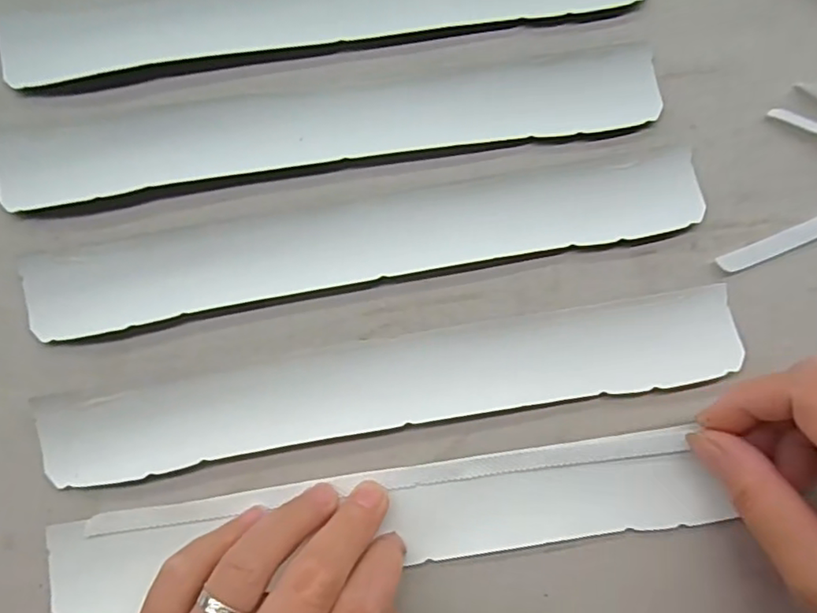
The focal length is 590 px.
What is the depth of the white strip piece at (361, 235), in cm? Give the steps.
Edge pixels: (24, 304), (698, 183)
Real size ≈ 26.3 cm
Size in the image = √((698 − 24)² + (304 − 183)²) = 685 px
Distance = focal length × real size ÷ size in the image = 590 × 26.3 ÷ 685 = 22.7 cm
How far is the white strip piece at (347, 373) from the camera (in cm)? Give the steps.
Edge pixels: (40, 448), (738, 328)
Real size ≈ 26.6 cm
Size in the image = √((738 − 40)² + (448 − 328)²) = 708 px
Distance = focal length × real size ÷ size in the image = 590 × 26.6 ÷ 708 = 22.2 cm
